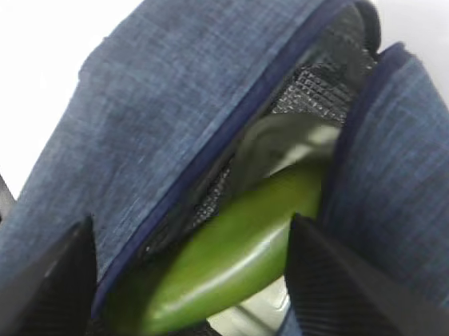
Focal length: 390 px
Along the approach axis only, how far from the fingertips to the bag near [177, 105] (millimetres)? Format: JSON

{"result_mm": 20}

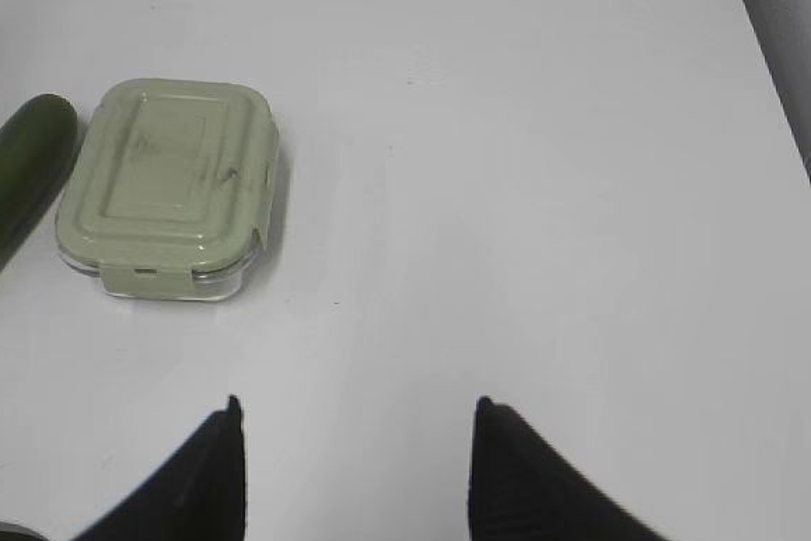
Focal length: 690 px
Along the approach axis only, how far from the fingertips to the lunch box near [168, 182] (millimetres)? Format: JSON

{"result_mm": 261}

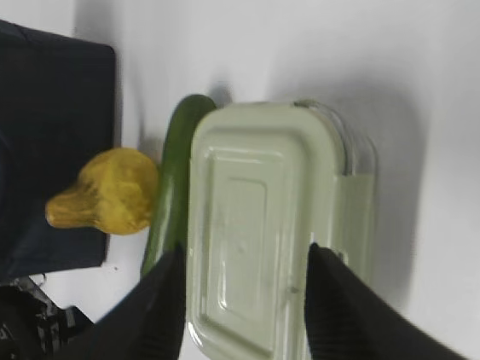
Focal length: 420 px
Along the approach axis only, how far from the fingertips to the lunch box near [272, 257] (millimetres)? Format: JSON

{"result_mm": 58}

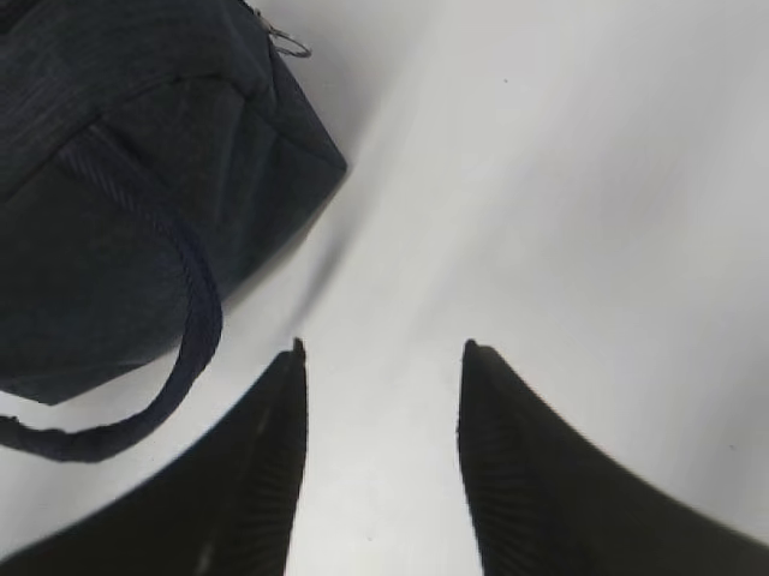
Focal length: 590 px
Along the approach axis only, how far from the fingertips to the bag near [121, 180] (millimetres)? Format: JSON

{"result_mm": 112}

